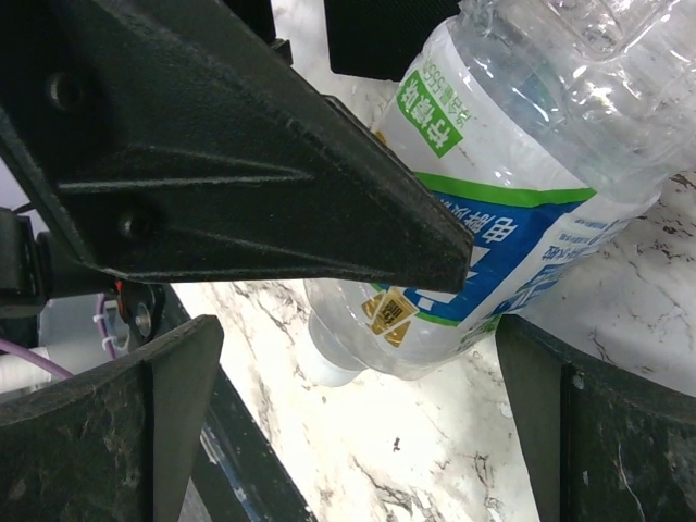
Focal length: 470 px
Can you tell how far the point at 193,32 is from the camera? 73 millimetres.
Can you tell how far the point at 48,96 is from the camera? 85 millimetres.
Can you tell how far the point at 413,326 is from the camera? 123 millimetres.
Can you tell how far the point at 30,297 is from the camera? 406 millimetres.
Can you tell how far the point at 220,20 is from the camera? 76 millimetres.
Can you tell how far the point at 635,286 is from the camera? 137 millimetres.
What's the camera depth reading for the point at 290,448? 287 millimetres.
How much distance lies between the point at 290,448 and the point at 413,326, point to point? 197 millimetres.
